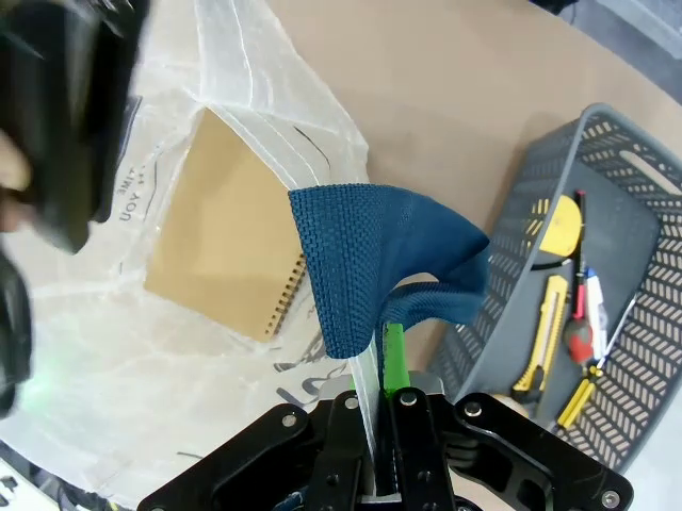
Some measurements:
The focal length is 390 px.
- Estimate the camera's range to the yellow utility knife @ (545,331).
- 37 cm from the camera.
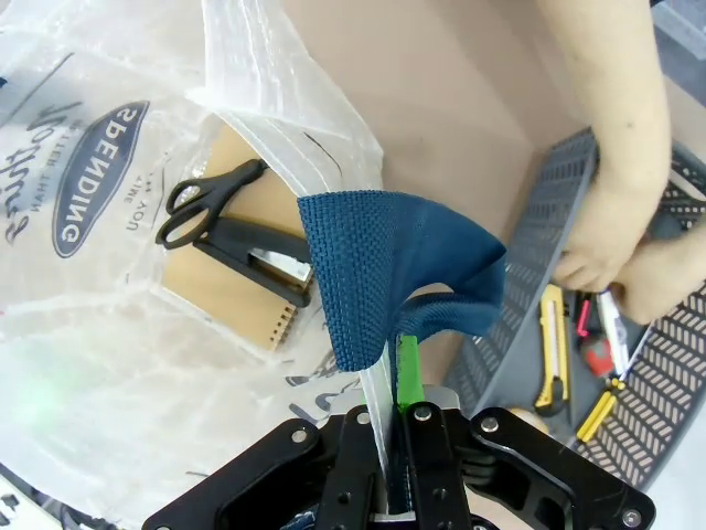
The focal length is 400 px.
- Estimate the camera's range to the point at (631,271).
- 28 cm from the camera.
